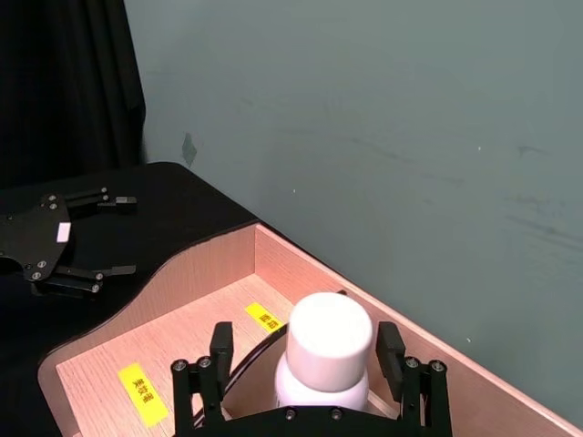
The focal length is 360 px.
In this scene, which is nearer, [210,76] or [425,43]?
[425,43]

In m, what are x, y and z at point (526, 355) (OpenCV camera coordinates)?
(0.226, 0.130, 0.337)

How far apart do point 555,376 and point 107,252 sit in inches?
21.22

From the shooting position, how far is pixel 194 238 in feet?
1.809

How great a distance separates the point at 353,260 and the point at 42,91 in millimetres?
780

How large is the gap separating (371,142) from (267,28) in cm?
22.2

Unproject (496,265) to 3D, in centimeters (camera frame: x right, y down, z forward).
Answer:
(19.5, 4.4, 33.5)

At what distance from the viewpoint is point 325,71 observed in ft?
1.398

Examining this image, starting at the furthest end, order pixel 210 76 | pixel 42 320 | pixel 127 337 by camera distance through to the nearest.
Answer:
1. pixel 210 76
2. pixel 42 320
3. pixel 127 337

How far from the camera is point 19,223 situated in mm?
289

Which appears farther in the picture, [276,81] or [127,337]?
[276,81]

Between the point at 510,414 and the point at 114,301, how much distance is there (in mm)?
395

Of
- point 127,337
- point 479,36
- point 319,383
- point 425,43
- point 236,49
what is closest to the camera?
point 319,383

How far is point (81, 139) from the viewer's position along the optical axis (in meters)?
0.860

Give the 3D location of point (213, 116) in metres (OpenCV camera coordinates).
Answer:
(-0.138, -0.186, 0.653)

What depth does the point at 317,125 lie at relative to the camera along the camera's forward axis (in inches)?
18.21

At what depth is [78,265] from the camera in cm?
47.5

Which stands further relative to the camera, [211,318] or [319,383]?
[211,318]

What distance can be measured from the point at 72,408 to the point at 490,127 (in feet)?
1.226

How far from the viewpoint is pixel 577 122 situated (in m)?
0.260

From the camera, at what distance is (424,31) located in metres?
0.325

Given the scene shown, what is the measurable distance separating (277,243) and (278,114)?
0.887 feet

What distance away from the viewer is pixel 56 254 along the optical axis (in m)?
0.280
